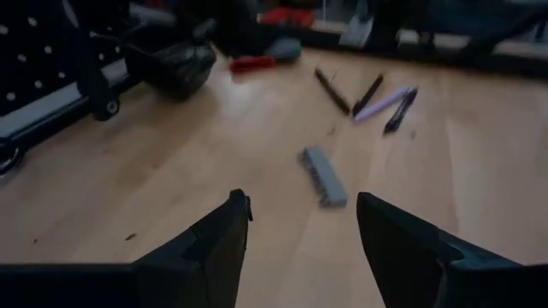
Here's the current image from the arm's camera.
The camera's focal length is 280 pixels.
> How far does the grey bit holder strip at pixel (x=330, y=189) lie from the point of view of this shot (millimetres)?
I'd say 274 millimetres.
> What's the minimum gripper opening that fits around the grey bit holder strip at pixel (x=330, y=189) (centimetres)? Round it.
About 2 centimetres, judging by the image.
